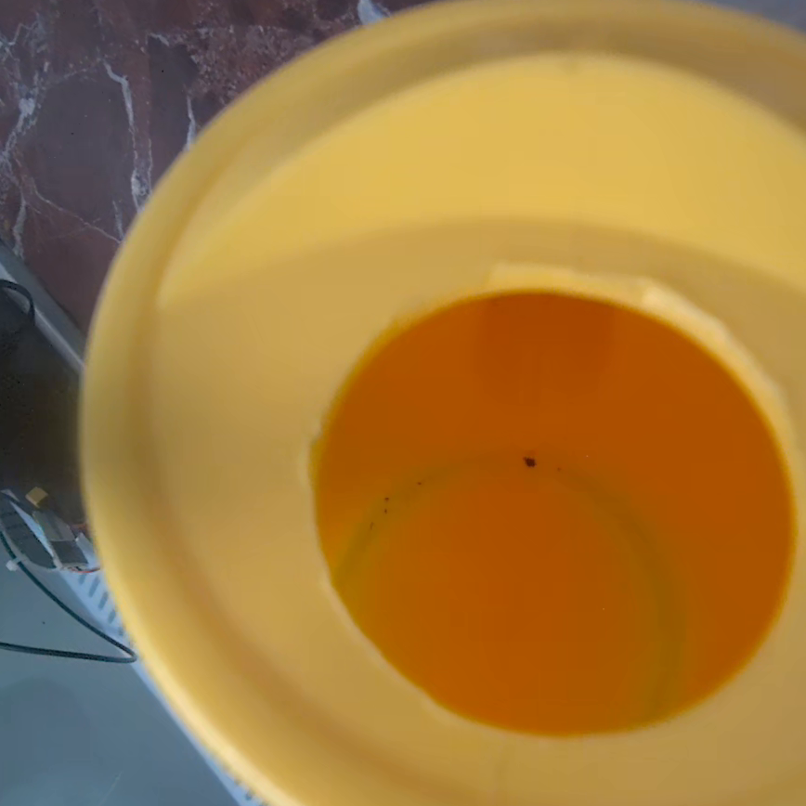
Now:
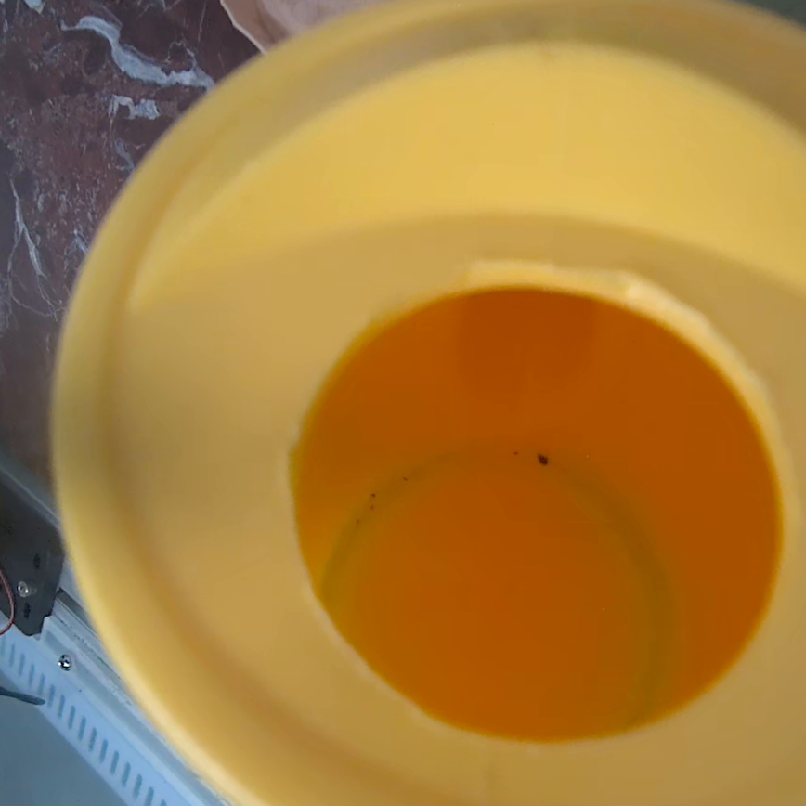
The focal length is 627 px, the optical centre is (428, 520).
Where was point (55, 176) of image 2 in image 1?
hidden
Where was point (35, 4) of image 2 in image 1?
out of view
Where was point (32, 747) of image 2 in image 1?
[100, 677]
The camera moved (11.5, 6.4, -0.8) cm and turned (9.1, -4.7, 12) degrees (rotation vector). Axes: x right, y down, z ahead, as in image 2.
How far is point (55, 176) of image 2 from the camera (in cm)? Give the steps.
Same point in image 1: hidden, so can't triangulate
Depth: about 34.9 cm
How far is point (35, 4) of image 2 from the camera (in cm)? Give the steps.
Same point in image 1: out of view, so can't triangulate
Depth: about 33.8 cm
